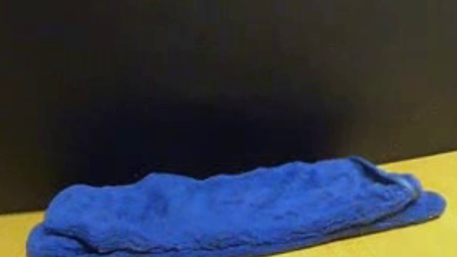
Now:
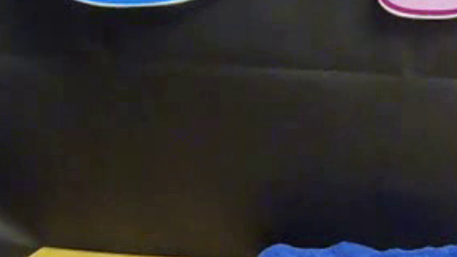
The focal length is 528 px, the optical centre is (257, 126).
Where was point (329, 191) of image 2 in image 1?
[114, 112]
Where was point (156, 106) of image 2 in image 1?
out of view
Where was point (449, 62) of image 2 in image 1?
out of view
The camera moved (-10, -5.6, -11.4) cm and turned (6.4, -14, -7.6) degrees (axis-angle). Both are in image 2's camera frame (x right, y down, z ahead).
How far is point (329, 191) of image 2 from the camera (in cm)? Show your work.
Match in image 1: (114, 112)
Lens distortion: too large to triangulate
Depth by eye: about 62.1 cm
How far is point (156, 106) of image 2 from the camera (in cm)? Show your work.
Match in image 1: out of view, so can't triangulate
Depth by eye: about 58.1 cm
